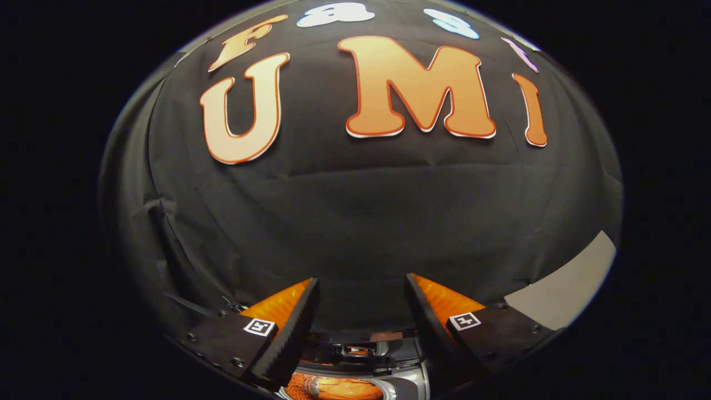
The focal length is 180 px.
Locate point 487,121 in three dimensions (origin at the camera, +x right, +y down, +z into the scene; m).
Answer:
(0.315, -0.233, 0.311)

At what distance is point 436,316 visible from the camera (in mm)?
75

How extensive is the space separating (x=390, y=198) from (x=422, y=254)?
19.2cm

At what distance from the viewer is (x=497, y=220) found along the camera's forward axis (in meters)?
0.39

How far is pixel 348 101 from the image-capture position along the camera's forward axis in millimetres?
309

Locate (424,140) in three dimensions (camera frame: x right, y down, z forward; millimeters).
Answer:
(134, -149, 337)

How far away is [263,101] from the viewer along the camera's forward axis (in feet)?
0.99

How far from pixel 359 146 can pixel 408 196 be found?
0.16 metres

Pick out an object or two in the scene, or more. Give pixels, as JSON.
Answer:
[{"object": "pale grey panel", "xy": [561, 289]}, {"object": "washing machine", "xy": [383, 355]}]

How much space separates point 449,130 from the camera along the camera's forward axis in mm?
330

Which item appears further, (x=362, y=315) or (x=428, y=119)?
(x=362, y=315)

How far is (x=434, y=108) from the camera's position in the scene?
1.016 feet

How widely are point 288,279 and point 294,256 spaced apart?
0.11m

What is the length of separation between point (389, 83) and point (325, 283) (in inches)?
23.63

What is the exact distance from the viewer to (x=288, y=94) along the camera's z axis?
0.30 metres

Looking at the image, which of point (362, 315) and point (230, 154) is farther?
point (362, 315)

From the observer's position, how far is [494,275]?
438 mm
